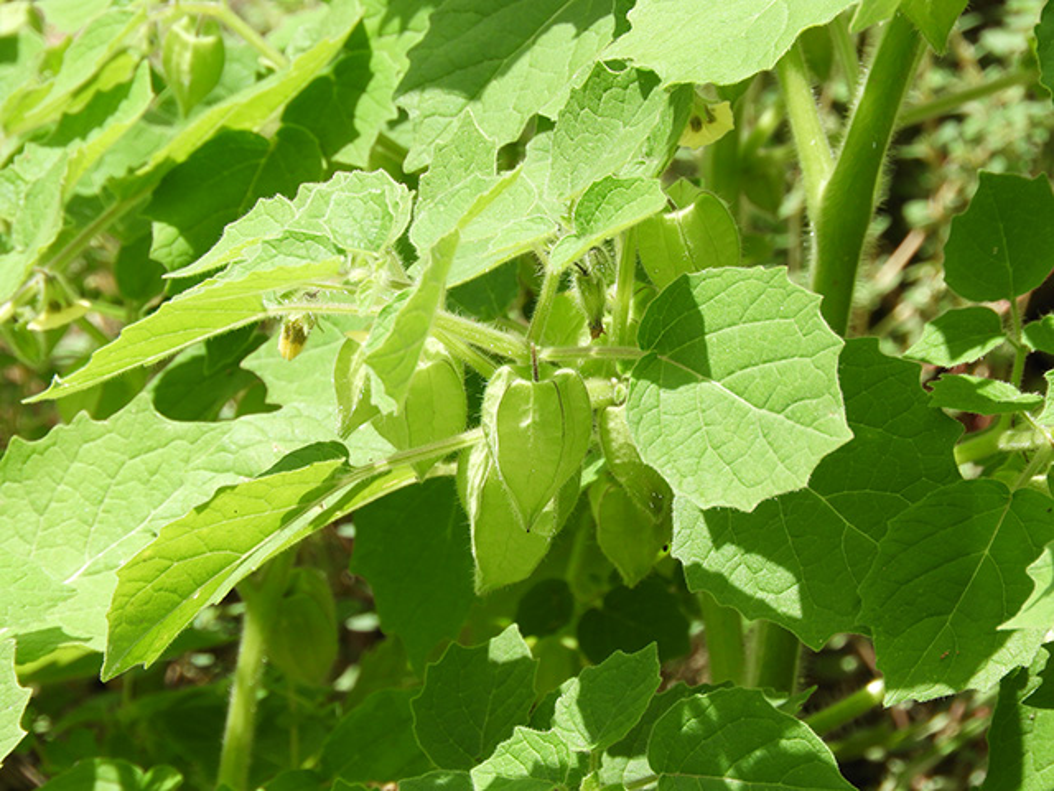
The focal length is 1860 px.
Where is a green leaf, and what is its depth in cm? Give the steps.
Location: (196, 320)
Opposite edges: (28, 399), (338, 257)
Span in the image = √((338 − 28)² + (399 − 257)²) = 341 px
True span ≈ 6.1 cm
Distance = focal length × true span / span in the image = 1860 × 6.1 / 341 = 33.3 cm
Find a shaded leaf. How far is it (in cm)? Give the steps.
Location: (830, 513)
Opposite edges: (735, 605), (926, 397)
Span in the image = √((926 − 735)² + (605 − 397)²) = 282 px
True span ≈ 5.6 cm
Distance = focal length × true span / span in the image = 1860 × 5.6 / 282 = 36.9 cm
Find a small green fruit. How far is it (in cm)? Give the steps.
Location: (536, 435)
Opposite edges: (529, 529), (539, 381)
Span in the image = √((539 − 529)² + (529 − 381)²) = 148 px
True span ≈ 2.6 cm
Distance = focal length × true span / span in the image = 1860 × 2.6 / 148 = 32.7 cm
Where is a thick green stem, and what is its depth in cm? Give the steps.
Location: (860, 172)
Opposite edges: (824, 317), (903, 17)
Span in the image = √((903 − 824)² + (317 − 17)²) = 310 px
True span ≈ 6.8 cm
Distance = focal length × true span / span in the image = 1860 × 6.8 / 310 = 40.8 cm
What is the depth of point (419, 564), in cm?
47.3
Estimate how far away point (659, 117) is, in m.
0.36
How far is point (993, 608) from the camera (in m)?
0.35
